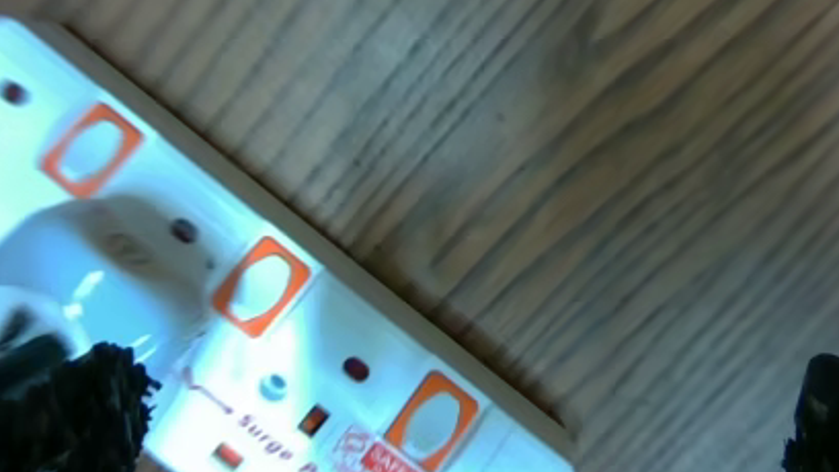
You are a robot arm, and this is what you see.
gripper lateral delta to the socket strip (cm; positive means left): 3.5
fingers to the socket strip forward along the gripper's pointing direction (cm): 4.8
